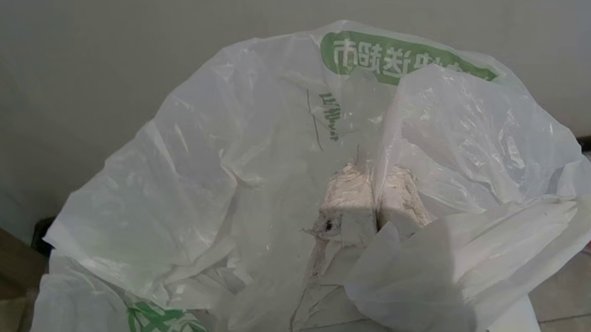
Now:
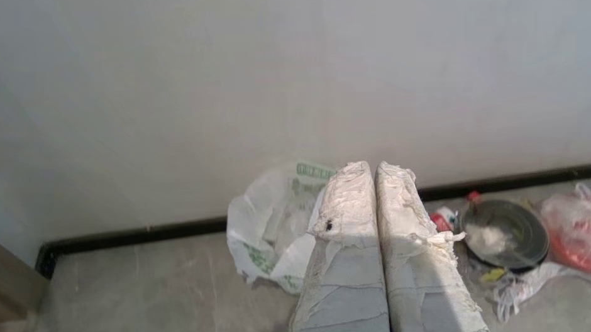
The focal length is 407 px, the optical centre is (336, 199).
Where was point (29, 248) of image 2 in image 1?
[25, 226]
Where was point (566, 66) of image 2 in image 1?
[578, 32]
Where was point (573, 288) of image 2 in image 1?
[576, 262]
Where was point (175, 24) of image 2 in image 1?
out of view
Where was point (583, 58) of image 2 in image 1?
out of view
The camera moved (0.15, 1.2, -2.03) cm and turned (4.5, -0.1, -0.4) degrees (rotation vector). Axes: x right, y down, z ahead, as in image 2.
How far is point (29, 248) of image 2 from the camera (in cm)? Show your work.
In image 1: (25, 226)
Lens distortion: small
Without the rotation = (25, 226) rotated by (-4.5, 0.1, 0.4) degrees = (23, 256)
Parallax in y = 256 - 248 = 8 px, too small to triangulate
Depth by eye ≈ 85.5 cm
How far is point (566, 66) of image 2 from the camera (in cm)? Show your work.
In image 1: (578, 32)
Lens distortion: small
Without the rotation = (578, 32) rotated by (-4.5, 0.1, 0.4) degrees = (573, 70)
Parallax in x = 573 - 566 = 7 px, too small to triangulate
Depth by eye ≈ 72.4 cm
